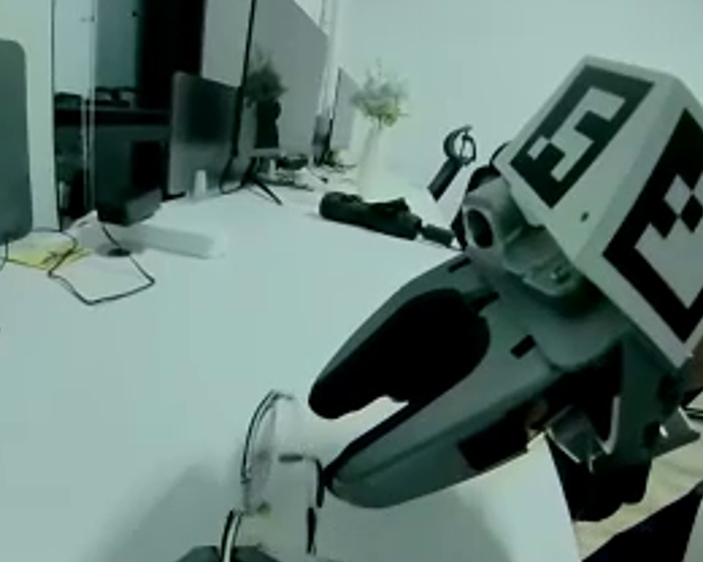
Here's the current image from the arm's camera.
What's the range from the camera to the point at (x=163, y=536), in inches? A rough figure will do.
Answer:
6 inches
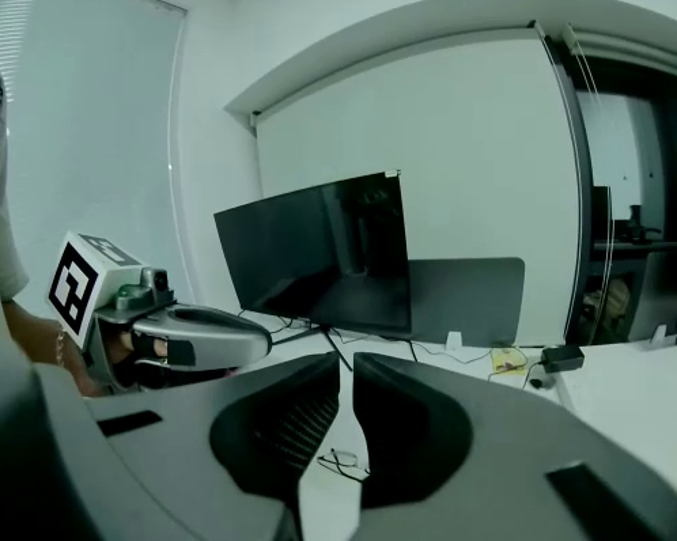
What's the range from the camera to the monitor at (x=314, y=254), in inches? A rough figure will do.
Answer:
20 inches
